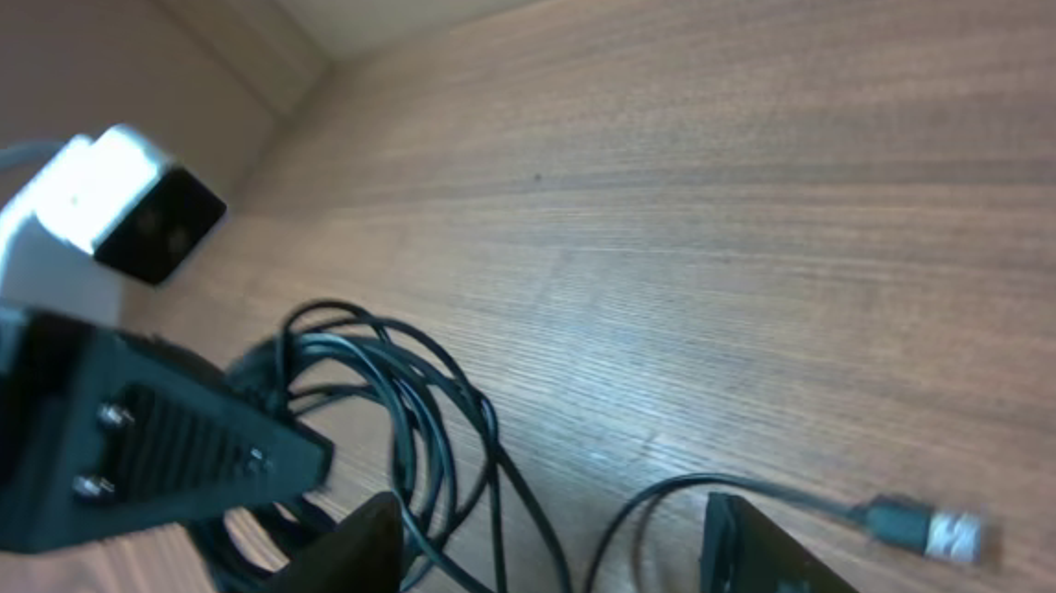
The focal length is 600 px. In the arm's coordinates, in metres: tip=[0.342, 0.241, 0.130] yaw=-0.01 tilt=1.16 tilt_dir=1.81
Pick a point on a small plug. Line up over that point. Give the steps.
Small plug: at (905, 523)
Where the gripper would land: below the picture
Offset right in the picture ≈ 0.048 m
Offset up in the picture ≈ 0.031 m
Picture right, in the arm's axes = (cos(yaw), sin(yaw)) = (cos(-0.01), sin(-0.01)) = (1.000, -0.010)
Picture up, in the arm's axes = (-sin(yaw), cos(yaw)) = (0.010, 1.000)
Move = offset right × picture right + offset up × picture up = 0.048 × (1.000, -0.010) + 0.031 × (0.010, 1.000) = (0.048, 0.031) m
Goal = tip + move = (0.342, 0.241) + (0.048, 0.031) = (0.390, 0.272) m
Distance to move = √(0.048² + 0.031²) = 0.057 m
Lined up already (within 0.02 m)? 0.057 ≥ 0.02, so no
